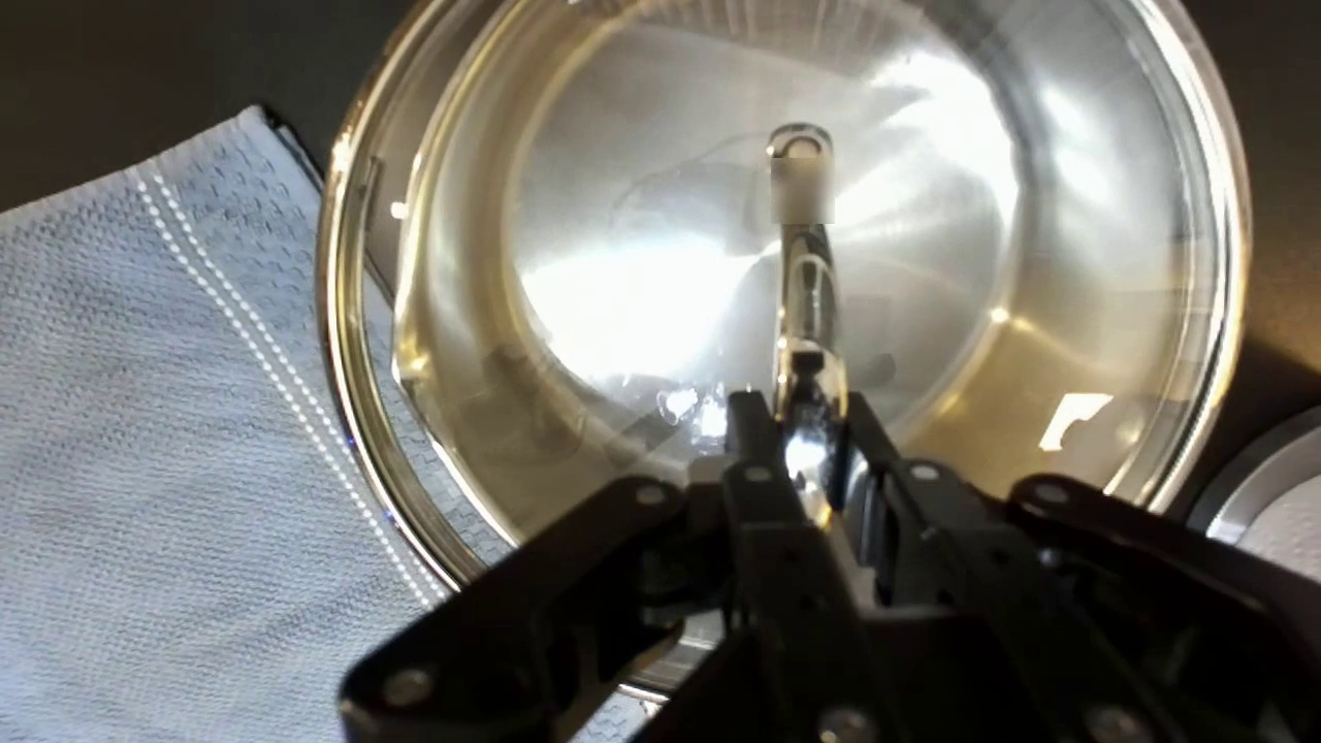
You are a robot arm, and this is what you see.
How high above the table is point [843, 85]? 1.0 inches
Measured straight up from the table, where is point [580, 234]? 0.7 inches
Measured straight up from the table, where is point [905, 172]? 1.1 inches
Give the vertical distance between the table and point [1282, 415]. 0.0 inches
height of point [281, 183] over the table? 0.0 inches
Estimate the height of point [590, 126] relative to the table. 0.7 inches
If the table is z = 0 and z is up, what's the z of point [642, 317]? 0.7 inches
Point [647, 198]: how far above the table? 0.7 inches
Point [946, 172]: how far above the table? 1.3 inches
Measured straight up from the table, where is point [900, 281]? 1.3 inches
